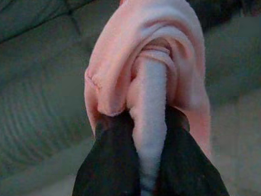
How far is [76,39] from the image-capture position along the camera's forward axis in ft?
2.45

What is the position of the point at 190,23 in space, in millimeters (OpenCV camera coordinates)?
(18, -22, 75)

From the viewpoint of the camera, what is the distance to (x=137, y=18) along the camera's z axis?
0.233 ft

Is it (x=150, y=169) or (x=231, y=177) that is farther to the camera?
(x=231, y=177)

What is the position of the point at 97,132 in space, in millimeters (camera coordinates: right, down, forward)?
(-10, 10, 75)

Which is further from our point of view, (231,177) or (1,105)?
(231,177)

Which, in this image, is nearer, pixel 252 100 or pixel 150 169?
pixel 150 169

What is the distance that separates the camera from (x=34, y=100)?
58.6cm

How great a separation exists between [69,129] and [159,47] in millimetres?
561

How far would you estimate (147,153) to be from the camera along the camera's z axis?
0.207ft

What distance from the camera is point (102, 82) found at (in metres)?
0.07

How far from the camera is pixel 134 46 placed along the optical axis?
0.07 metres

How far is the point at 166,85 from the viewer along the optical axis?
0.08 metres

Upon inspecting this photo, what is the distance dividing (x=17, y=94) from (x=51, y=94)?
0.09 meters

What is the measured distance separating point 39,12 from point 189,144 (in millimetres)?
952

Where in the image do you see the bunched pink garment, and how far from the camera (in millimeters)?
[152, 50], 69 millimeters

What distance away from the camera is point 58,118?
58.3 cm
